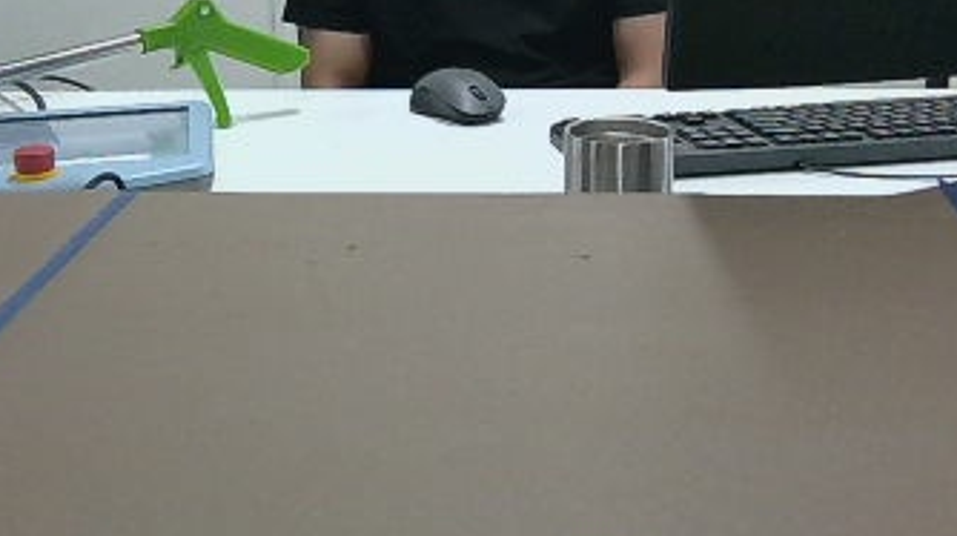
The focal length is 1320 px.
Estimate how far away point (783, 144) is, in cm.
104.0
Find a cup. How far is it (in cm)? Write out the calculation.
Pixel: (614, 150)
Edges: (563, 154), (671, 154)
Size in pixels = 671 - 563 = 108 px
True size: about 5.5 cm
Depth = focal length * true size / size in pixels = 1320 * 5.5 / 108 = 67.2 cm
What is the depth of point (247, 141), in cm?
114.6
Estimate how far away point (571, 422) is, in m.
0.415
